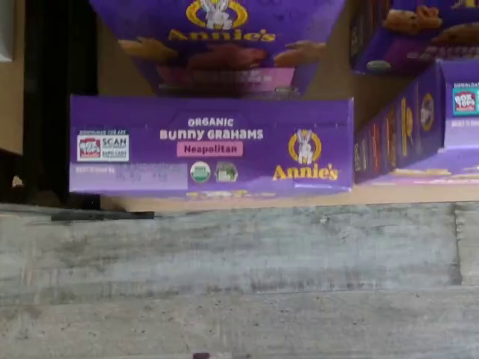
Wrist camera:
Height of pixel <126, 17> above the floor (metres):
0.240
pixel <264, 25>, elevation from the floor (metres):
0.233
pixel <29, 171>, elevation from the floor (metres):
0.188
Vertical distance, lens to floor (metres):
0.486
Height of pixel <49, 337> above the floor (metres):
0.000
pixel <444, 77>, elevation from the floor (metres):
0.273
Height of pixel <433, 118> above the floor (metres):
0.261
